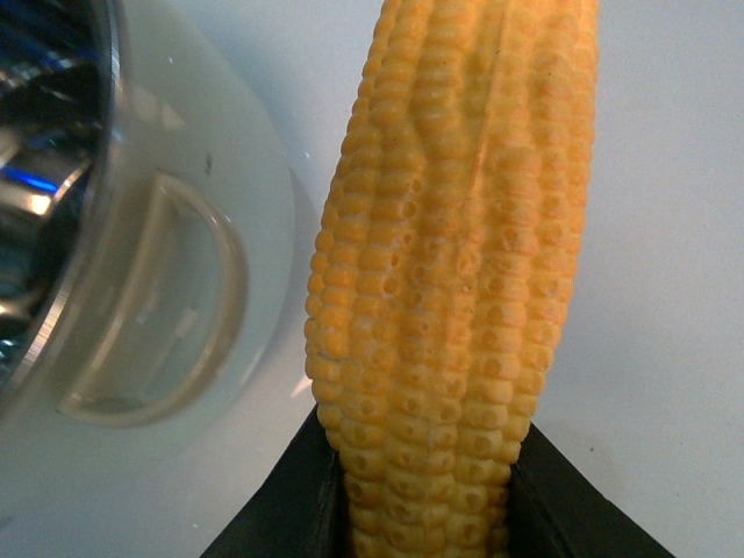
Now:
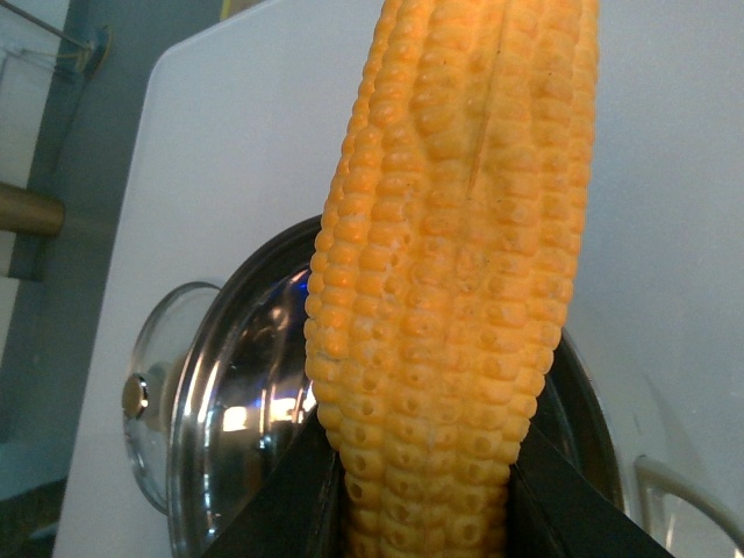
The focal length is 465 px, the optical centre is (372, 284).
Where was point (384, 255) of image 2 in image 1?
moved
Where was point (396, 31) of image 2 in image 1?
moved
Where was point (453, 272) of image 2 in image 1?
moved
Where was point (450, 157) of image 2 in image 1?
moved
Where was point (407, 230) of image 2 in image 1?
moved
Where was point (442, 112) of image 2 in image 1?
moved
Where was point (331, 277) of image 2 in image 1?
moved
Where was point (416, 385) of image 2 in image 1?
moved
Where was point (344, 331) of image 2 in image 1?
moved
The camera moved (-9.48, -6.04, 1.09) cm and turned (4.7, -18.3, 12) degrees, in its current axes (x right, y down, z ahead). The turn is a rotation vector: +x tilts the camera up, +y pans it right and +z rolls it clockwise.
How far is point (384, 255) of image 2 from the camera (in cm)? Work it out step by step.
Same point in image 1: it moved, so can't triangulate
Estimated depth ≈ 7.1 cm
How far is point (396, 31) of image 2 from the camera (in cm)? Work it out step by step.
Same point in image 1: it moved, so can't triangulate
Estimated depth ≈ 7.8 cm
